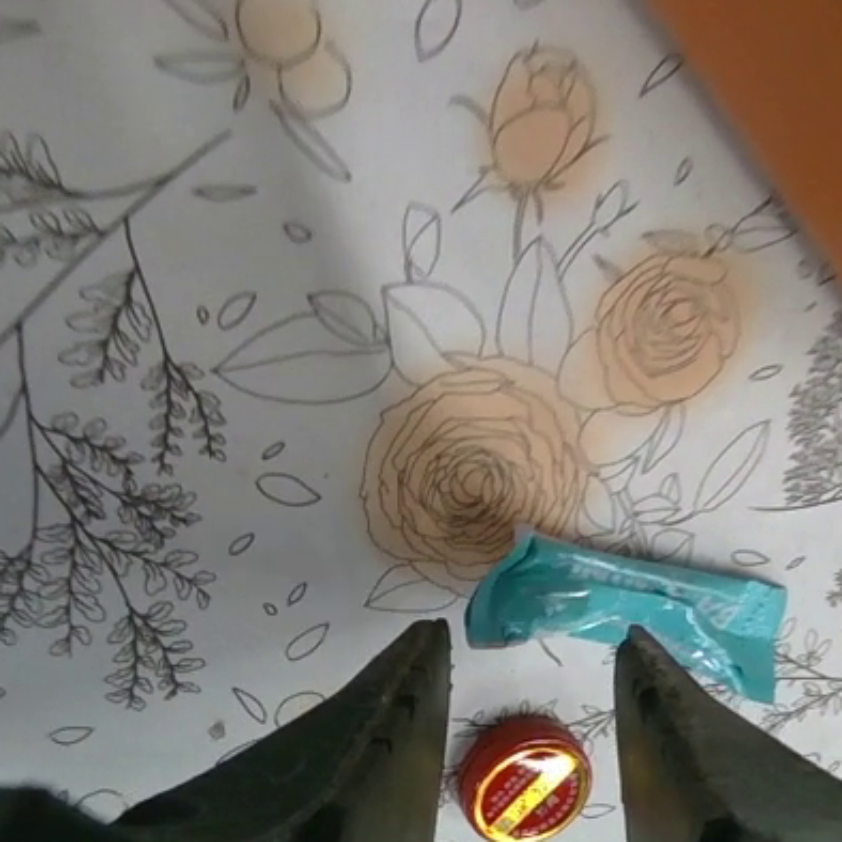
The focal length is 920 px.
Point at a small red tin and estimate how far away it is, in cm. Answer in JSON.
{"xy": [526, 774], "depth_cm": 17.3}
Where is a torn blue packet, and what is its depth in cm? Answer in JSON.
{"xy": [565, 588], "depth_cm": 16.2}
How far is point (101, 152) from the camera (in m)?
0.118
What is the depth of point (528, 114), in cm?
13.4
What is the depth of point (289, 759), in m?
0.087
